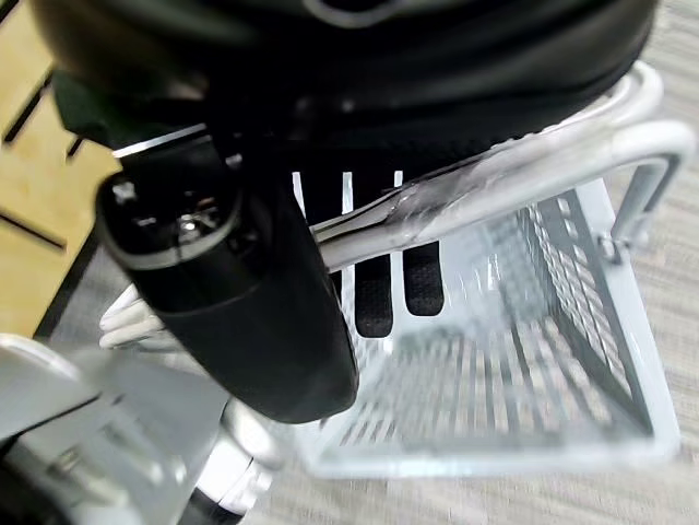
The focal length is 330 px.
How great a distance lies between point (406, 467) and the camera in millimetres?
280

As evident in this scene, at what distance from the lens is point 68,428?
0.156m

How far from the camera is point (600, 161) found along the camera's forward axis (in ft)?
0.222

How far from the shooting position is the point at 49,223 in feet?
1.764

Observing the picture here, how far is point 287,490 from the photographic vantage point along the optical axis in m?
0.581

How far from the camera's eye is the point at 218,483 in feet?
0.768

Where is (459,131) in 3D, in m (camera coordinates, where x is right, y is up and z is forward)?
(0.019, 0.024, 0.057)

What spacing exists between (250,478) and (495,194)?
0.261 meters

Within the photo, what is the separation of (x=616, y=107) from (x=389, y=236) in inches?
2.16

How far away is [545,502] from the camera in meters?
0.565

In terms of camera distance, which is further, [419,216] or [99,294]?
[99,294]

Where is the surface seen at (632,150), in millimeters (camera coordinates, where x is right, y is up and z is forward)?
(58, 25, 67)

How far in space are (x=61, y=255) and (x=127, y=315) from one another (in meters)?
0.575

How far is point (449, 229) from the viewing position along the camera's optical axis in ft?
0.259

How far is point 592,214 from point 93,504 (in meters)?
0.279

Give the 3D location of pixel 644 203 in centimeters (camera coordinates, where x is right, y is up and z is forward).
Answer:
(10.0, 2.3, 11.2)

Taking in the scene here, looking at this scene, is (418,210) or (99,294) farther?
(99,294)

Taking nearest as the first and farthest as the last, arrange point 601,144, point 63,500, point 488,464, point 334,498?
point 601,144 < point 63,500 < point 488,464 < point 334,498

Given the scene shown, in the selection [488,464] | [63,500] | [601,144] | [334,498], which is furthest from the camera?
[334,498]

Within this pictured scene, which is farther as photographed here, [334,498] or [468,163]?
[334,498]

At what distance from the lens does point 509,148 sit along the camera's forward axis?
0.239ft

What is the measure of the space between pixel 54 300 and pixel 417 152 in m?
0.794
